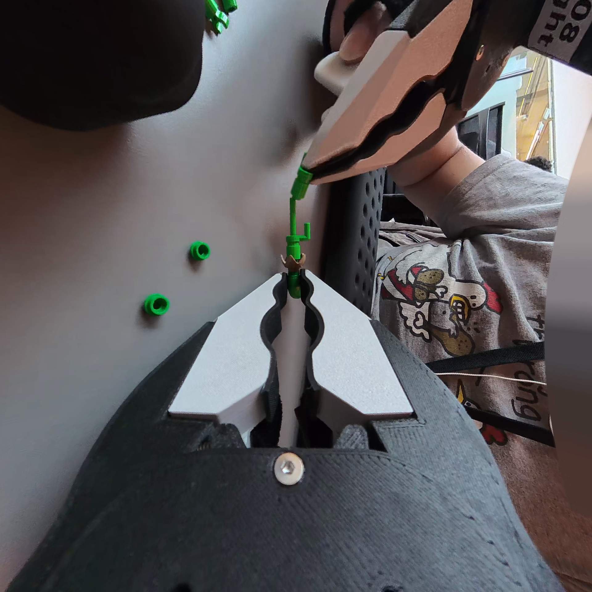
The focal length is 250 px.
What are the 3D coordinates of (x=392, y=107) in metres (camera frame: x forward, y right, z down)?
(0.120, 0.047, -0.091)

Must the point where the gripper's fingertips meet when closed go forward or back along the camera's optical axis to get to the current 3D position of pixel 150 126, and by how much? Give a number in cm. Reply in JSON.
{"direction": "back", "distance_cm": 6.7}

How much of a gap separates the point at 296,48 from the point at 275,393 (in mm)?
207

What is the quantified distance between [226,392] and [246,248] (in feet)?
0.257

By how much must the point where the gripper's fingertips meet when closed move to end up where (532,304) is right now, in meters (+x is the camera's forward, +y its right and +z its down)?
(0.092, 0.233, 0.023)

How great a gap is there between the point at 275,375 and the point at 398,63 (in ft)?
0.453

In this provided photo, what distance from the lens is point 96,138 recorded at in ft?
0.239

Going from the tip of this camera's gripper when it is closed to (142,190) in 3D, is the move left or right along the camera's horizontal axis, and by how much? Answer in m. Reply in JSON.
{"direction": "left", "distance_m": 0.052}

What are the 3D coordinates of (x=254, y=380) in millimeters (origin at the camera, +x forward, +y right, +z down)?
(73, -12, 25)

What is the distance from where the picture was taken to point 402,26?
0.104 meters

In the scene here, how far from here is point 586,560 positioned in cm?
20.2

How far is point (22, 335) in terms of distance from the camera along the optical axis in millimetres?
62

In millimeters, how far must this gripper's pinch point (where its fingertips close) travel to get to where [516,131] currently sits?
6075

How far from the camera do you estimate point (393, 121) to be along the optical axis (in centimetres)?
14.0

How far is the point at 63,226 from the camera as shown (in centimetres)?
6.8

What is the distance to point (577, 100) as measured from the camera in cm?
388.2

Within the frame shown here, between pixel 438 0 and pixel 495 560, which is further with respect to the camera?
pixel 438 0

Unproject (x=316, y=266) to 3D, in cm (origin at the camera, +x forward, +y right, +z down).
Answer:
(19.5, 1.6, -2.3)

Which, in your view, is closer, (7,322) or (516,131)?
(7,322)

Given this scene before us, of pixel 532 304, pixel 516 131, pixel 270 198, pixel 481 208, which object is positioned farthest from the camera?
pixel 516 131

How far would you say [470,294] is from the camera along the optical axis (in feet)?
0.882

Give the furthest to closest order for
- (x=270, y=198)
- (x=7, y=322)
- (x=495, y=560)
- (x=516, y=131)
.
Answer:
(x=516, y=131) > (x=270, y=198) > (x=7, y=322) > (x=495, y=560)

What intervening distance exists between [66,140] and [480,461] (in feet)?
0.426

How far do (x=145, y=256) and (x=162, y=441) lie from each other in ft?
0.193

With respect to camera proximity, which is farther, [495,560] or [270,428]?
[270,428]

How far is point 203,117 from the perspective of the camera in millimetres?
103

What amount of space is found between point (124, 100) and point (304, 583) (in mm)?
96
